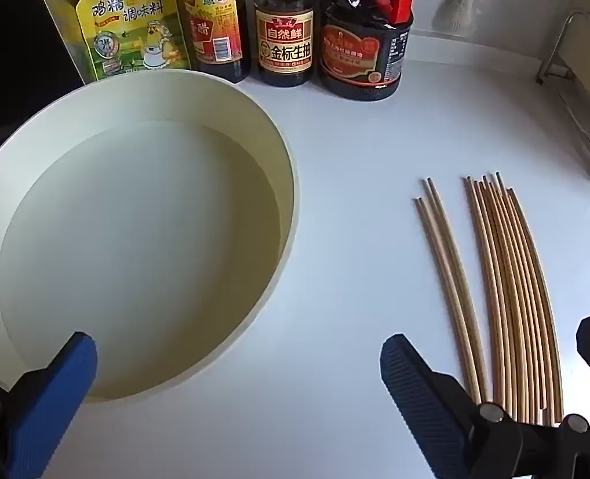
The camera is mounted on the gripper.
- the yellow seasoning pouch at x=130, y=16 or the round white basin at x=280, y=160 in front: the round white basin
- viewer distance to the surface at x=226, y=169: 298 mm
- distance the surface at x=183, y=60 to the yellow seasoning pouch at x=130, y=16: 89 mm
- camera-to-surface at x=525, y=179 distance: 343 mm
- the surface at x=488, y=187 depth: 322 mm
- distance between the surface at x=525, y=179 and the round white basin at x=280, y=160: 294 mm
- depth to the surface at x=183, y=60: 380 mm
